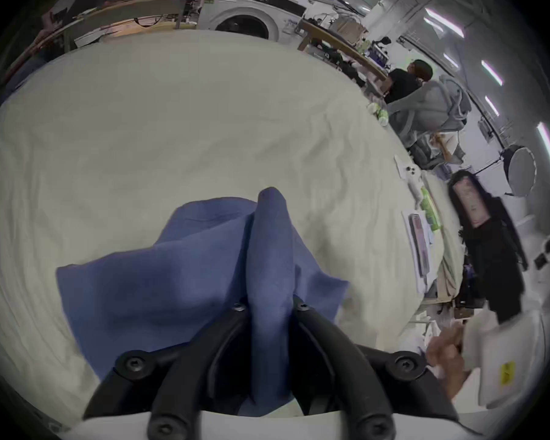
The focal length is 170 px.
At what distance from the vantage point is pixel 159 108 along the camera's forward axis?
6.74 inches

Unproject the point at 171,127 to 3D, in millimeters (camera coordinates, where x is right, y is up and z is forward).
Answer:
(-129, 117, 171)

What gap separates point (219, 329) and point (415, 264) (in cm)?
44.0

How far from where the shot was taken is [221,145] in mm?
193

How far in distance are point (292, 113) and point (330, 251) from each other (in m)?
0.251

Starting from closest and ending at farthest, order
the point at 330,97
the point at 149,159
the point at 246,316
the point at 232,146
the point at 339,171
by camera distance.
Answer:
the point at 246,316 < the point at 149,159 < the point at 232,146 < the point at 339,171 < the point at 330,97

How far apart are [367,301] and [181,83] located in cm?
45.8

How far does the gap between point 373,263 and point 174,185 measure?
0.967ft

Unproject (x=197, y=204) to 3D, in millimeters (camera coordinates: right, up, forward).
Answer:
(-74, 15, 154)

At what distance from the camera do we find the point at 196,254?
11.3 cm

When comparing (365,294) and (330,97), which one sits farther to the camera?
(330,97)

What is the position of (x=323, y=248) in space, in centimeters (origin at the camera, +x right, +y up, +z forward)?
(6.1, -3.6, 21.0)

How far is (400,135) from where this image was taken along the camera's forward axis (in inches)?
35.51

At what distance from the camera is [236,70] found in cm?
27.5

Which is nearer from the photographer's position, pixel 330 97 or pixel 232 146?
pixel 232 146

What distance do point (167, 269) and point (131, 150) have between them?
146 mm

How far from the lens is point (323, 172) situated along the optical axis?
0.257 meters

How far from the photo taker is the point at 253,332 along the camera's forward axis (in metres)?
0.080

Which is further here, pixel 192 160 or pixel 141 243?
pixel 192 160

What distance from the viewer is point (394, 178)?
397 mm

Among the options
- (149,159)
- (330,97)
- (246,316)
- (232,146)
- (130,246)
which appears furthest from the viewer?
(330,97)

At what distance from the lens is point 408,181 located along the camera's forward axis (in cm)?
44.3

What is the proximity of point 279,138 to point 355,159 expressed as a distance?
0.583 ft
